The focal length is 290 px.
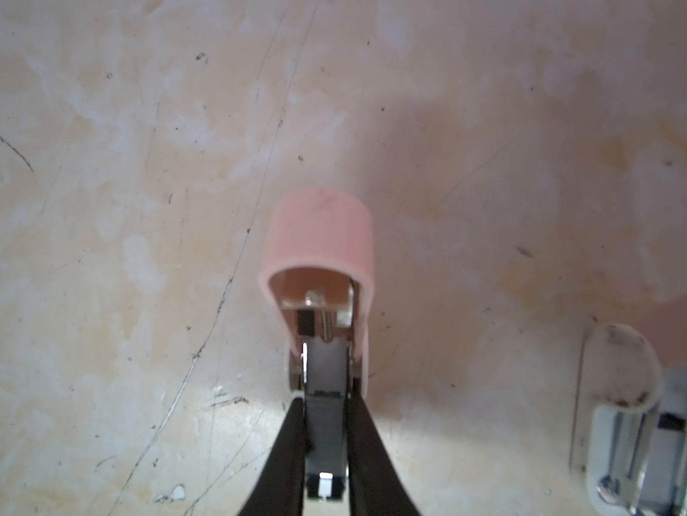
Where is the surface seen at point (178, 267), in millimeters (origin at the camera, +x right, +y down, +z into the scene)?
(-70, 4, 118)

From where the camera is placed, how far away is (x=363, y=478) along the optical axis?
0.210 ft

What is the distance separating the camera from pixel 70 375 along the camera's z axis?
12.0 centimetres

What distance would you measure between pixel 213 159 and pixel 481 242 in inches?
4.42

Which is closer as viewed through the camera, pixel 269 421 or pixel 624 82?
pixel 269 421

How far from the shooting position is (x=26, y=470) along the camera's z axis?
4.80 inches

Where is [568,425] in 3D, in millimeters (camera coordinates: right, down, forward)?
(85, 59, 117)

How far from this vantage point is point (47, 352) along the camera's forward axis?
120mm

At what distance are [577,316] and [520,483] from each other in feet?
0.211

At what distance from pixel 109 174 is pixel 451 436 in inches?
6.88

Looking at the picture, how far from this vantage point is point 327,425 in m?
0.086

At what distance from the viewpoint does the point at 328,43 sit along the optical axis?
11.4 centimetres

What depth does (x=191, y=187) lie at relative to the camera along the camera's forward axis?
4.59 inches

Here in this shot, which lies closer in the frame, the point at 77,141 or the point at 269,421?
the point at 269,421

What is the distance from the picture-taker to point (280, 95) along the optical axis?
115mm

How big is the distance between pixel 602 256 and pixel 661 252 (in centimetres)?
2.0
